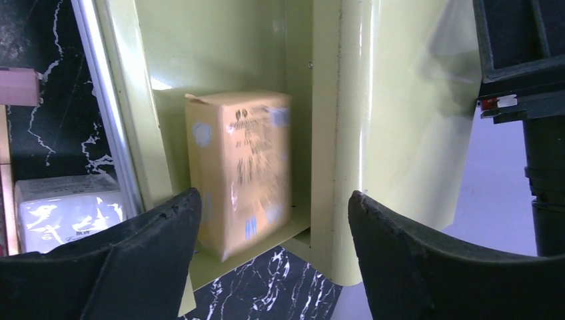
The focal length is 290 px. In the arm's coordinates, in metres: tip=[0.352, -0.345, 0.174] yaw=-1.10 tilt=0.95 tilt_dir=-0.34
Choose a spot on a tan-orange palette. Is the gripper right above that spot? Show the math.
Tan-orange palette: pixel (240, 167)
Going straight down, the gripper lands at: (238, 183)
Offset right in the picture ≈ 0.002 m
Offset up in the picture ≈ 0.010 m
Picture right, in the arm's axes = (cos(yaw), sin(yaw)) = (cos(-1.10), sin(-1.10)) = (0.454, -0.891)
Picture up, in the arm's axes = (-sin(yaw), cos(yaw)) = (0.891, 0.454)
Move = offset right * picture right + offset up * picture up = 0.002 * (0.454, -0.891) + 0.010 * (0.891, 0.454) = (0.010, 0.003) m
Goal = tip + move = (0.352, -0.345) + (0.010, 0.003) = (0.362, -0.342) m
Distance to move = sqrt(0.010^2 + 0.003^2) = 0.010 m
Lined up (within 0.02 m)? 0.010 < 0.02, so yes
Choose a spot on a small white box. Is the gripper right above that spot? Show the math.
Small white box: pixel (66, 210)
Going straight down, the gripper lands at: (238, 183)
Offset right in the picture ≈ -0.073 m
Offset up in the picture ≈ -0.020 m
Picture right, in the arm's axes = (cos(yaw), sin(yaw)) = (cos(-1.10), sin(-1.10)) = (0.454, -0.891)
Picture up, in the arm's axes = (-sin(yaw), cos(yaw)) = (0.891, 0.454)
Move = offset right * picture right + offset up * picture up = -0.073 * (0.454, -0.891) + (-0.020) * (0.891, 0.454) = (-0.051, 0.056) m
Goal = tip + move = (0.352, -0.345) + (-0.051, 0.056) = (0.301, -0.289) m
Distance to move = sqrt((-0.051)^2 + 0.056^2) = 0.076 m
Lined up (within 0.02 m)? 0.076 >= 0.02, so no
